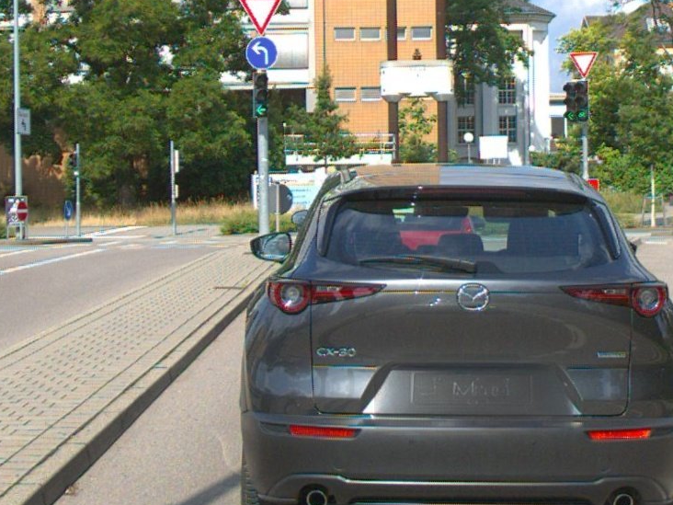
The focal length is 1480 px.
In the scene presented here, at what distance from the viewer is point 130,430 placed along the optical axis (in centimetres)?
877

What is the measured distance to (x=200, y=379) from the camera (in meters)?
10.9

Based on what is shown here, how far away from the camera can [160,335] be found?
1276cm

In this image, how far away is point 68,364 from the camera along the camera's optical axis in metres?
10.9

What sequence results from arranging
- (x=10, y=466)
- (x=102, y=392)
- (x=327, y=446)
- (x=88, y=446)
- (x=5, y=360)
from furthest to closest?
(x=5, y=360) > (x=102, y=392) > (x=88, y=446) > (x=10, y=466) > (x=327, y=446)

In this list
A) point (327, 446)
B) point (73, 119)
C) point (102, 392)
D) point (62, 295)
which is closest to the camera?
point (327, 446)

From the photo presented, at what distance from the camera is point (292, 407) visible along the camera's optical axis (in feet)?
17.8

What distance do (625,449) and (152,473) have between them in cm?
302

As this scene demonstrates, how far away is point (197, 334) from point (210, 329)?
41 cm

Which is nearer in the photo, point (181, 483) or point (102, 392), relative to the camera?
point (181, 483)

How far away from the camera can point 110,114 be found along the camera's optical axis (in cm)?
6540

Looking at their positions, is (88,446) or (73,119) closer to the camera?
(88,446)

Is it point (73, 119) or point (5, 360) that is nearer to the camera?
point (5, 360)

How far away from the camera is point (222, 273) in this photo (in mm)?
20352

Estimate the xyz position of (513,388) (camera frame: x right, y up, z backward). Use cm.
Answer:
(65, -47, -543)

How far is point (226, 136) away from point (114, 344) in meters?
55.7

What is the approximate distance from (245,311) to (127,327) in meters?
2.75

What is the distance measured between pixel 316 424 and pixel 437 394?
45cm

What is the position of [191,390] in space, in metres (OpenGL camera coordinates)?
(-1.00, -0.91, -10.43)

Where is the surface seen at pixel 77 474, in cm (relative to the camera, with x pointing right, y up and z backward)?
(-126, -102, -736)

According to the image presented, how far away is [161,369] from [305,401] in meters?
5.45

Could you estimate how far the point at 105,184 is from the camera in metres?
77.9

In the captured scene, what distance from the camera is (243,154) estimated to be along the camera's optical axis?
242 feet
